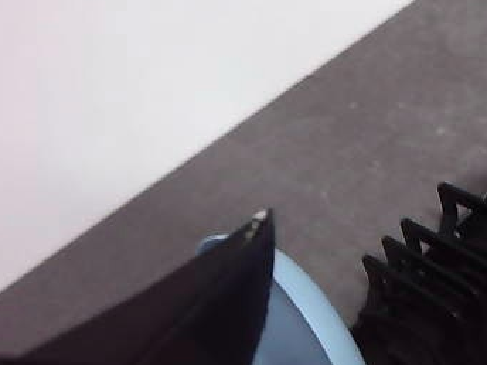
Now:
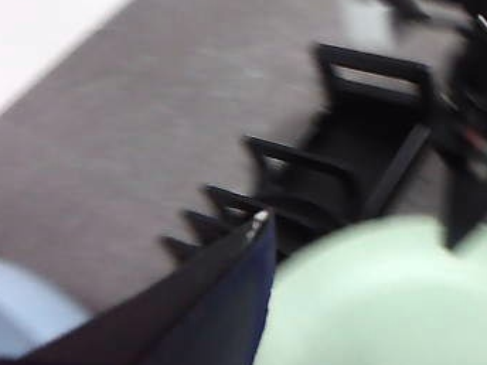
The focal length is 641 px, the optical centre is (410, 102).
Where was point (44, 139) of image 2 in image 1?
[260, 160]
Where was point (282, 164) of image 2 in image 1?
[469, 213]
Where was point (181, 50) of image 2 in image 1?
[380, 101]
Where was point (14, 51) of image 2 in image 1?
[246, 84]
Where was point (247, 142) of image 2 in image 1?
[437, 188]
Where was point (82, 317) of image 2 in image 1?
[330, 298]
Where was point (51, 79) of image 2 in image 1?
[270, 112]
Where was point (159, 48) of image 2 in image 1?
[361, 97]
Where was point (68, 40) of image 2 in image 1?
[286, 81]
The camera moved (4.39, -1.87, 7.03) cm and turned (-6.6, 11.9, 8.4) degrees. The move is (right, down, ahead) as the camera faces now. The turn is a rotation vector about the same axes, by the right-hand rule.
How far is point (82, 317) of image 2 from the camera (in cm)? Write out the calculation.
Same point in image 1: (330, 298)
Lens distortion: small
Corrected for the turn = (330, 298) rotated by (6.6, -11.9, -8.4) degrees = (219, 246)
Parallax in x = 219 - 82 = 137 px
Pixels from centre = 219 - 410 = -191 px
Depth = (focal length * move right - pixels from centre * move ahead) / parallax = (641 * 4.39 - (-191) * 7.03) / 137 = (2813.99 - (-1342.73)) / 137 = 4156.72 / 137 = 30.3 cm
